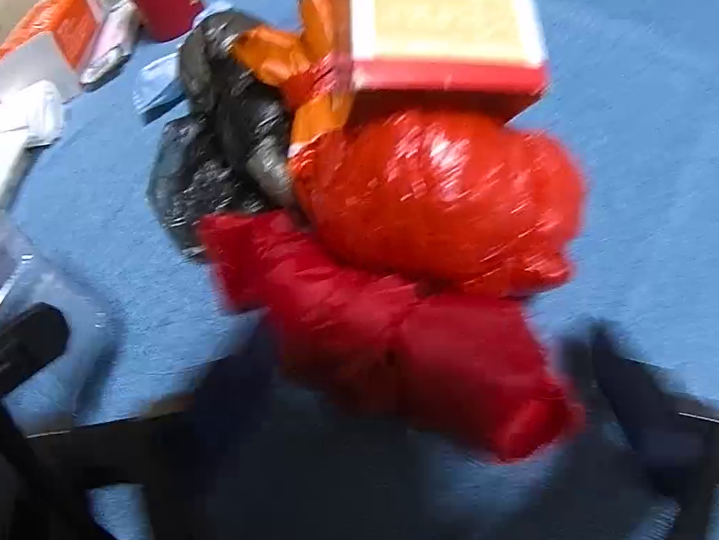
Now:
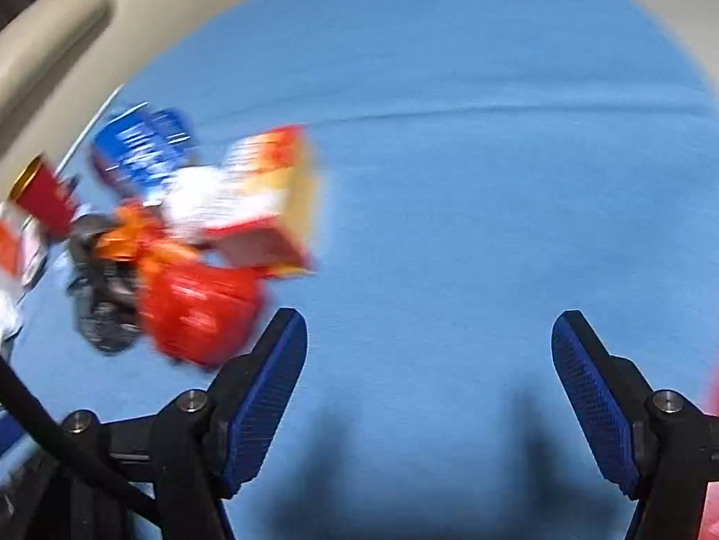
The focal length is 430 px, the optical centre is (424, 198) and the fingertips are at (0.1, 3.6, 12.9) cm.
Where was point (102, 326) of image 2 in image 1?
[194, 203]
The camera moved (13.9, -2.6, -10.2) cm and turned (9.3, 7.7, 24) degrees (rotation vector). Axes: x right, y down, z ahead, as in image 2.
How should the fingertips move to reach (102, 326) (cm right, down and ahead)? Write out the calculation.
In image 1: (194, 203)
Lens distortion: too large to triangulate
Depth by eye ≈ 23.9 cm
Right of the camera ≈ -23.6 cm
Down from the camera ≈ 9.4 cm
From the fingertips = (right, down, depth) - fingertips = (-23.6, 9.4, 23.9) - (0.1, 3.6, 12.9) = (-23.7, 5.8, 11.0) cm
Would closing now pinch that exact spot? no
